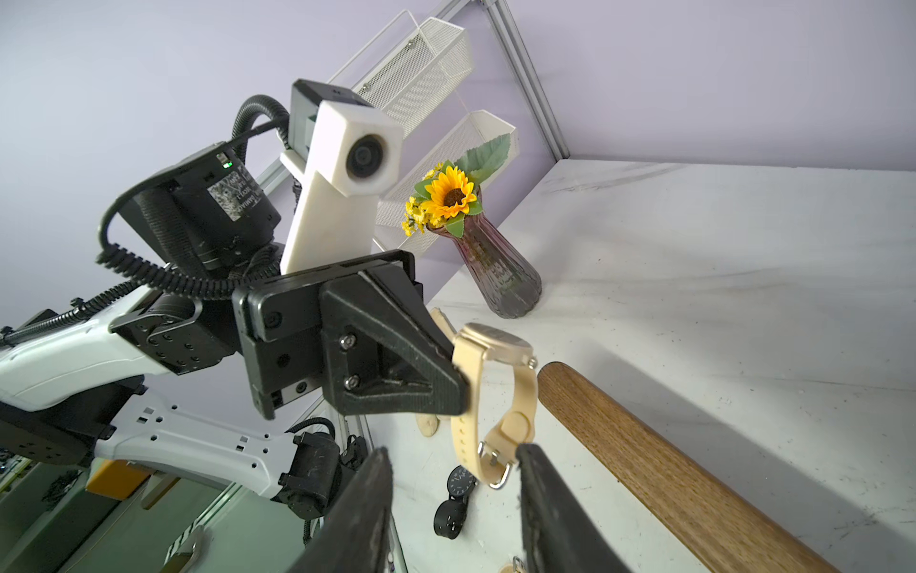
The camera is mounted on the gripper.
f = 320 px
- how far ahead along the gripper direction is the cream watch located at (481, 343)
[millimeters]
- around 37 millimeters
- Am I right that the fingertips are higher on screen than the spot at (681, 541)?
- yes
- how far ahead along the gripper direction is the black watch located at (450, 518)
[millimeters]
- around 169 millimeters
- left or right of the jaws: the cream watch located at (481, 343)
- right
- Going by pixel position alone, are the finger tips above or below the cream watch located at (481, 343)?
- below
